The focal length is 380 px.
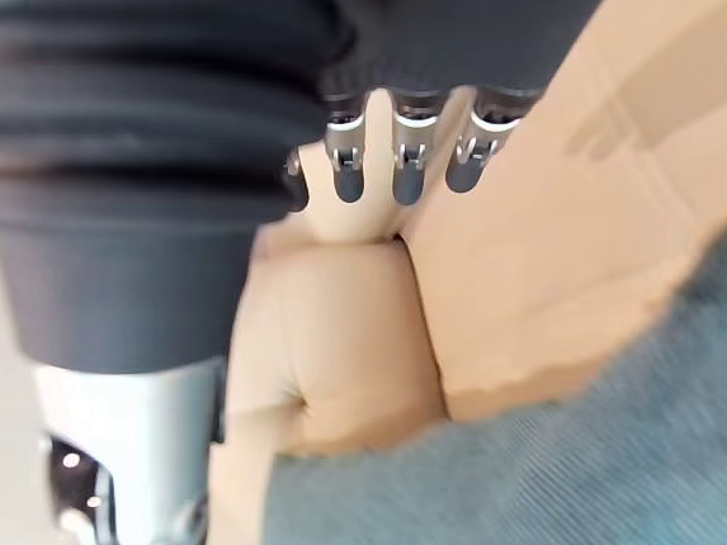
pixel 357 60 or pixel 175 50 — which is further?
pixel 357 60

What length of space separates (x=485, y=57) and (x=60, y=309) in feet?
0.280

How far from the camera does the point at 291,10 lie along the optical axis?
55 millimetres

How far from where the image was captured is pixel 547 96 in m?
0.248

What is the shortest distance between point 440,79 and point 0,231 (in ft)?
0.265

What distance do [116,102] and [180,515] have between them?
0.082 m

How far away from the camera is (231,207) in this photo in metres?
0.061

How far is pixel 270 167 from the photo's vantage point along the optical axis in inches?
2.58

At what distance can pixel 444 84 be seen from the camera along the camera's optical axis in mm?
80

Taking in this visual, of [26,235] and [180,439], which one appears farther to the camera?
[180,439]

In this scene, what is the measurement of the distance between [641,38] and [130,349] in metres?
0.223

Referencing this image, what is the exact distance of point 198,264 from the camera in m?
0.062

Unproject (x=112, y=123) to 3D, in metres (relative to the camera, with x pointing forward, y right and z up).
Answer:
(0.050, -0.034, 0.020)

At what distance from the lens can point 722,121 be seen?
0.149 metres

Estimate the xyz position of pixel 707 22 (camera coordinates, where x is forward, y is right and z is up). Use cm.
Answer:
(14.8, 12.8, 9.3)

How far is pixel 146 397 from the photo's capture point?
0.072 m

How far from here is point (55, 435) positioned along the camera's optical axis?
0.089 meters

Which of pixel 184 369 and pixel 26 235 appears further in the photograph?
pixel 184 369

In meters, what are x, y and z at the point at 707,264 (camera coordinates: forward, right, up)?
(0.154, 0.133, 0.003)
